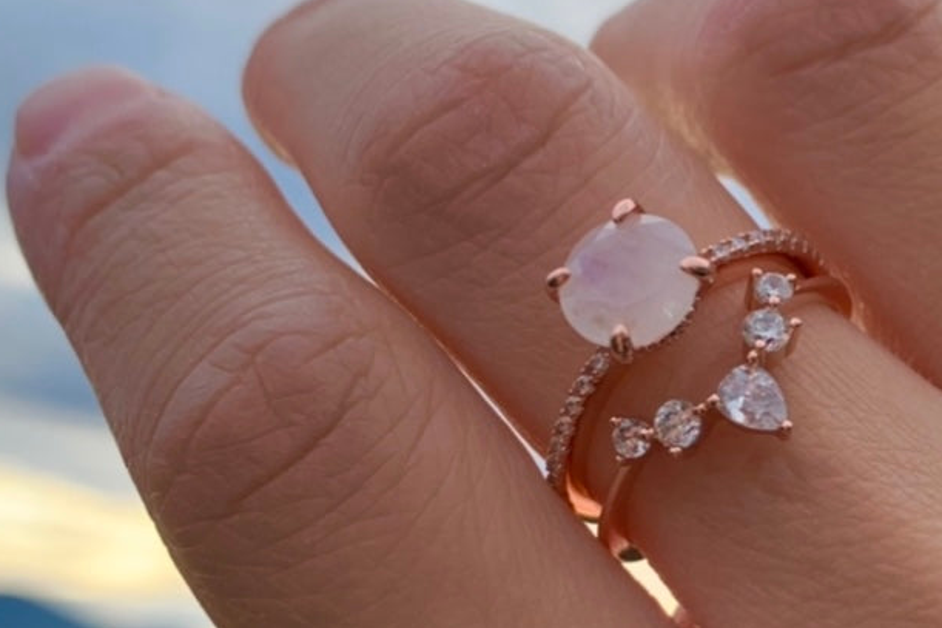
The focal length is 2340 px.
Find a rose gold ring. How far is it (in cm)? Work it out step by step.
Position in the image: (656, 309)
Edges: (558, 489), (762, 230)
Apparent size = sqrt((762 - 558)^2 + (489 - 230)^2) = 330 px
Actual size ≈ 1.9 cm
Distance from the camera = focal length * actual size / apparent size = 2340 * 1.9 / 330 = 13.5 cm
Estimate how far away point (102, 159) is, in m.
0.14
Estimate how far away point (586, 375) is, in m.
0.14
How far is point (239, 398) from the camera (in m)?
0.13
